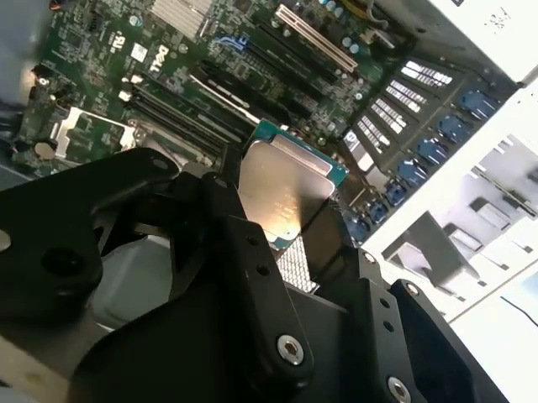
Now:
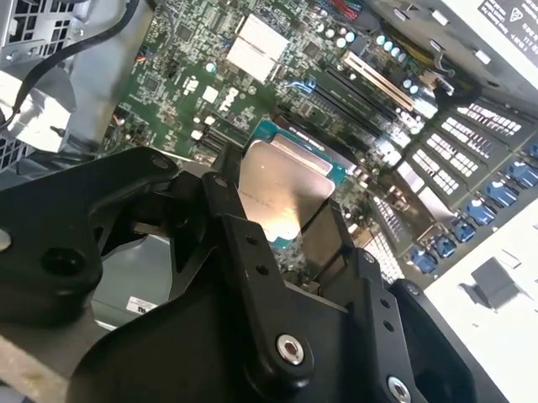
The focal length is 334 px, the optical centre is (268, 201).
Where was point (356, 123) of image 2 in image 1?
[296, 87]
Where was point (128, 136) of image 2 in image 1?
[52, 96]
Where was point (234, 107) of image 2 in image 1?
[165, 67]
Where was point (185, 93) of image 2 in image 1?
[112, 51]
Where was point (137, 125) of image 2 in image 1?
[62, 85]
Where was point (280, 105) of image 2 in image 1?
[214, 66]
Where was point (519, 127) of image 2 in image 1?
[450, 79]
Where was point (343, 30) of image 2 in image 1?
out of view
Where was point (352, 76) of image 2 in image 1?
[286, 33]
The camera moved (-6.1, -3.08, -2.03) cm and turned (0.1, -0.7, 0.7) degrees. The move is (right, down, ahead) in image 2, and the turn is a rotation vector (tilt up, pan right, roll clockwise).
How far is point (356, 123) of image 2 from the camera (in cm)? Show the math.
Match in image 1: (296, 87)
Lens distortion: small
Corrected for the turn = (296, 87) rotated by (-0.1, 0.7, -0.7) degrees = (299, 87)
Parallax in x = 299 - 356 = -57 px
Pixels from centre = 299 - 268 = 31 px
Depth = (focal length × move right - pixels from centre × move ahead) / parallax = (334 × (-6.1) - 31 × (-2.03)) / (-57) = (-2037.4 - (-62.93)) / (-57) = -1974.47 / (-57) = 34.6 cm
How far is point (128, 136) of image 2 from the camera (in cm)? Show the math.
Match in image 1: (52, 96)
Lens distortion: small
Corrected for the turn = (52, 96) rotated by (-0.1, 0.7, -0.7) degrees = (57, 100)
Parallax in x = 57 - 128 = -71 px
Pixels from centre = 57 - 268 = -211 px
Depth = (focal length × move right - pixels from centre × move ahead) / parallax = (334 × (-6.1) - (-211) × (-2.03)) / (-71) = (-2037.4 - 428.33) / (-71) = -2465.73 / (-71) = 34.7 cm
